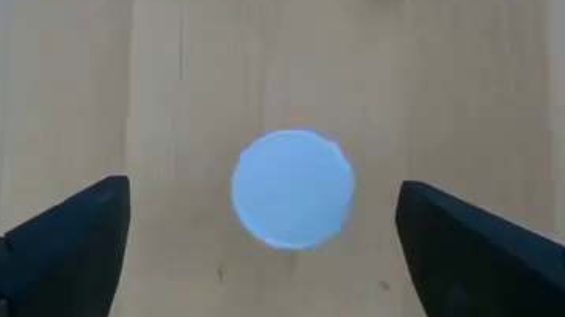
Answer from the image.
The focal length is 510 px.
* **camera range to the surface at 94,120 (cm):** 17
* **3D dist the surface at 327,156 to the surface at 473,316 (cm):** 4
* **the surface at 473,316 depth from viewpoint (cm):** 9
